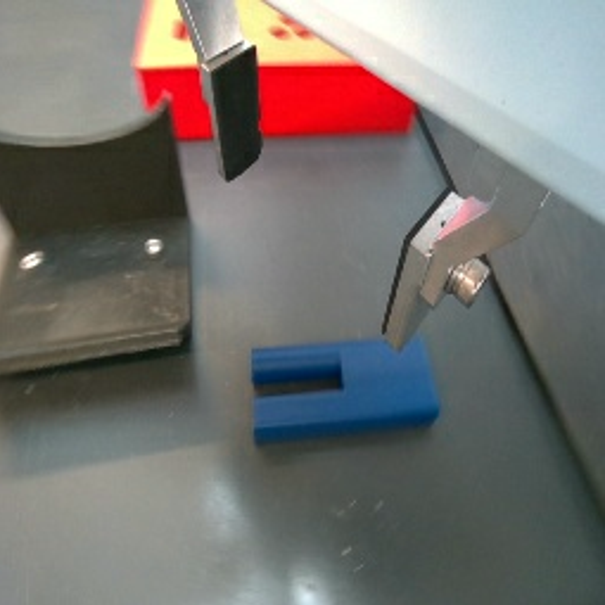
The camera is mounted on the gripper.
the red board seen at <295, 88> depth estimate = 30.0 cm.
the surface at <311, 259> depth (from camera) = 26.1 cm.
distance camera to the fixture seen at <88, 245> = 24.4 cm.
the surface at <553, 565> vs the surface at <122, 103> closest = The surface at <553, 565>.
camera depth of the surface at <373, 212> = 28.7 cm.
the surface at <55, 183> depth estimate = 22.7 cm.
estimated 3D distance, the red board seen at <295, 88> to the fixture seen at <88, 245> = 18.0 cm.
the surface at <461, 24> observed depth = 6.4 cm.
